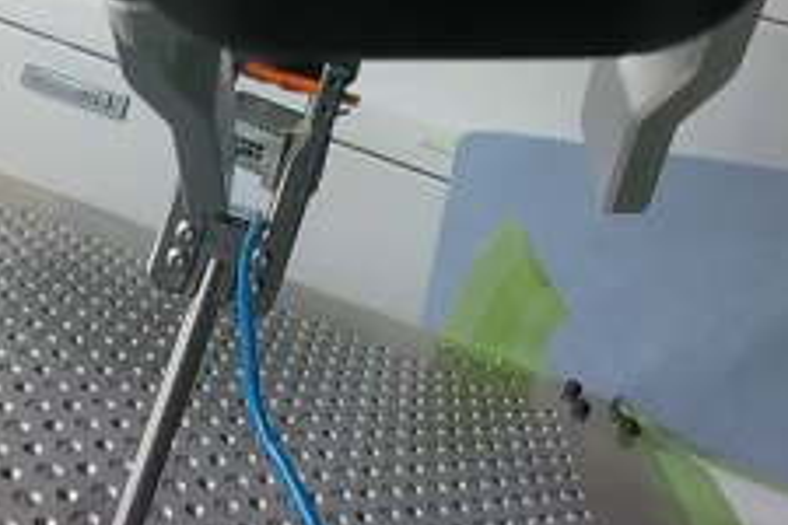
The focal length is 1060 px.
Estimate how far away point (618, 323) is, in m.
0.90
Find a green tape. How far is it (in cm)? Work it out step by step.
Location: (506, 316)
Endpoints: (469, 274), (563, 321)
Apparent span = √((563 − 469)² + (321 − 274)²) = 105 px
Actual span ≈ 6.7 cm
Distance from the camera = focal length × actual span / apparent span = 1060 × 6.7 / 105 = 67.6 cm
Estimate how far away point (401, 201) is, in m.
1.05
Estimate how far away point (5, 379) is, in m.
0.42
